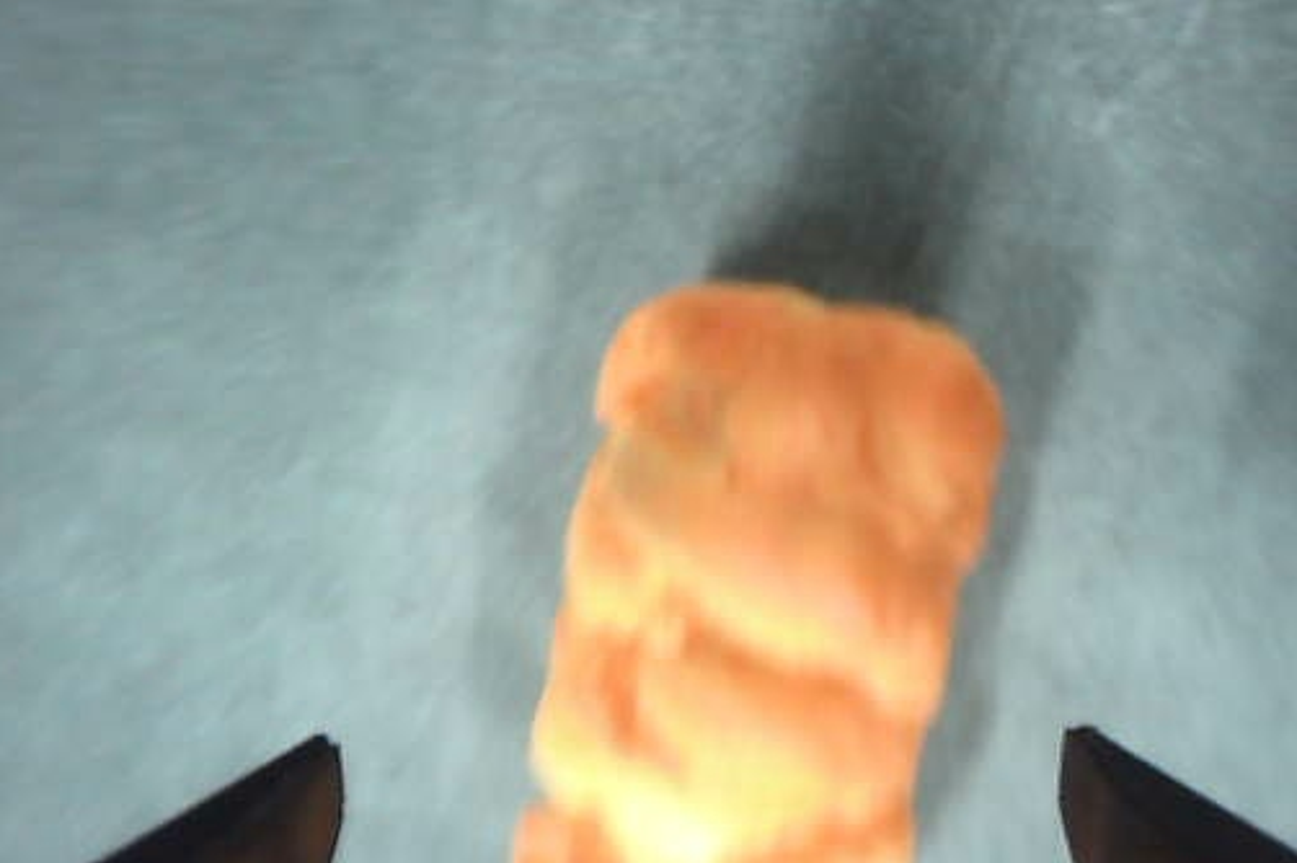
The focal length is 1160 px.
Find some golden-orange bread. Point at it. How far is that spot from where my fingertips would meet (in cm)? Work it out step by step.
Where the fingertips would meet: at (709, 769), depth: about 12.3 cm
Golden-orange bread: at (778, 520), depth: about 13.8 cm
Ahead = object depth - fingertip depth = 13.8 - 12.3 = 1.5 cm
Right of the fingertips: about 0.8 cm
Down from the fingertips: about -2.6 cm
Total distance = sqrt(ahead^2 + right^2 + down^2) = sqrt(1.5^2 + 0.8^2 + (-2.6)^2) = 3.1 cm
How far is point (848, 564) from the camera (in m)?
0.137
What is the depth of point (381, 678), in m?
0.209
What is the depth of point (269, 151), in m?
0.198
